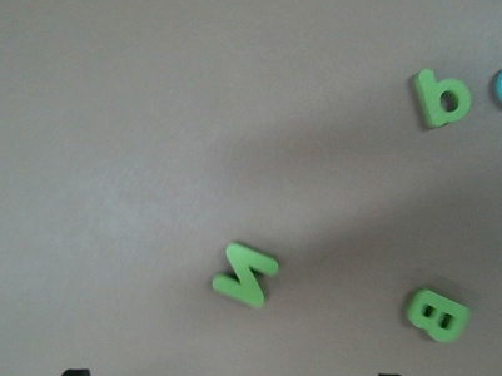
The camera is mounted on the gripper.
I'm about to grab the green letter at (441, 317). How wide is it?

Around 0.026m across.

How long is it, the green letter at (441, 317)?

It measures roughly 0.036m.

